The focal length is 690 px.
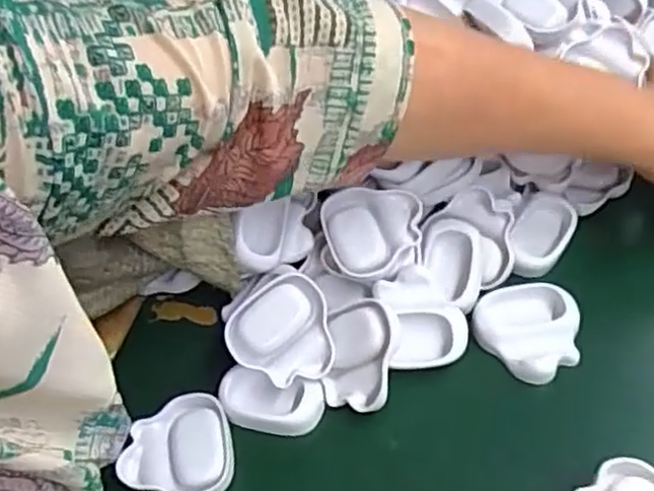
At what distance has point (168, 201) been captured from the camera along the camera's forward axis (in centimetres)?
35.6

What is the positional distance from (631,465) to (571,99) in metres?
0.193

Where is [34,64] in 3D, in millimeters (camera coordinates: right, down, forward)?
(-105, -65, 247)

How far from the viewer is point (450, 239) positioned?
44.8 cm

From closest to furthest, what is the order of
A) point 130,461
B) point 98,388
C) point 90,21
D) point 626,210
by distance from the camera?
point 90,21
point 98,388
point 130,461
point 626,210

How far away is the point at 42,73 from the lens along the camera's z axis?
24.9 cm

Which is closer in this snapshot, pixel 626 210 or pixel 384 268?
pixel 384 268

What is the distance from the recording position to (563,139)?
0.400 m

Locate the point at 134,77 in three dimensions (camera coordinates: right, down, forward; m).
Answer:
(-0.077, -0.067, 0.278)

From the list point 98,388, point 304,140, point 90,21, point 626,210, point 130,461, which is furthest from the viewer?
point 626,210

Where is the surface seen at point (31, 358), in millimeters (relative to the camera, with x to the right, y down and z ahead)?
(-112, 43, 260)

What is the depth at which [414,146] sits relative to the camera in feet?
1.310

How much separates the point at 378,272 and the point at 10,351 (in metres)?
0.231

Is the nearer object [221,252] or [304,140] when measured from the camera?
[304,140]

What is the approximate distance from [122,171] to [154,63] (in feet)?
0.157

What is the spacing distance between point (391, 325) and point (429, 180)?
0.357 ft

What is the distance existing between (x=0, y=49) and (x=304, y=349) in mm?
242

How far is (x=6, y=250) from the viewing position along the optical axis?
0.773ft

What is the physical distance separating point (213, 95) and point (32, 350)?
13.2cm

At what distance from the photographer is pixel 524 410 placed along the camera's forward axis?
0.397 metres

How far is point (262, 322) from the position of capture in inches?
16.45

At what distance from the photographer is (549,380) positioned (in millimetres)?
405

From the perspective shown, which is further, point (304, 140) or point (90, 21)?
point (304, 140)
